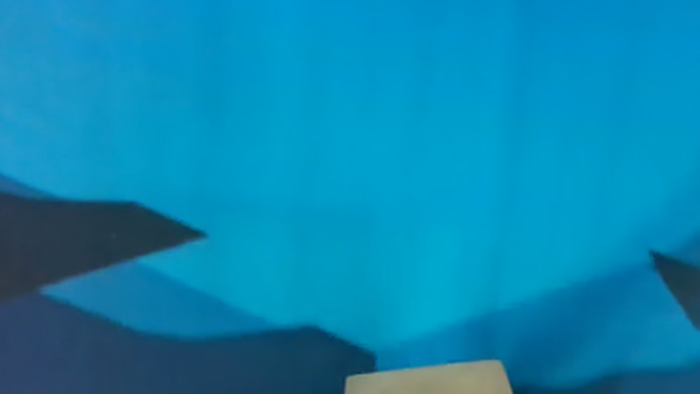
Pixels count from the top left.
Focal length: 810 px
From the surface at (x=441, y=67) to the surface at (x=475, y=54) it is 1.3 centimetres.
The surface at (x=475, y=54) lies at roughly 28.8 centimetres from the camera.
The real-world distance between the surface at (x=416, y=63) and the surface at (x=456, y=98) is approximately 1.9 centimetres.
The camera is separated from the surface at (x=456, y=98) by 29.2 centimetres.
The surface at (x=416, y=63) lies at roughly 28.9 centimetres from the camera.
